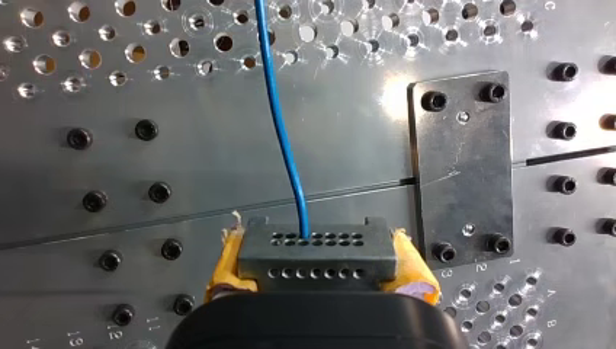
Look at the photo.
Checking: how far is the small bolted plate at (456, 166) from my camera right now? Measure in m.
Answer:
0.228
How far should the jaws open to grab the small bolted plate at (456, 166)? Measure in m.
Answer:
0.051
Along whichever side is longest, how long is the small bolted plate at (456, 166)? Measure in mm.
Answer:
99
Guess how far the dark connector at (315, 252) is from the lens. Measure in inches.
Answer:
4.4
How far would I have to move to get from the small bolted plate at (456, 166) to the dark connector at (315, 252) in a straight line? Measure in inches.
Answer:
5.5
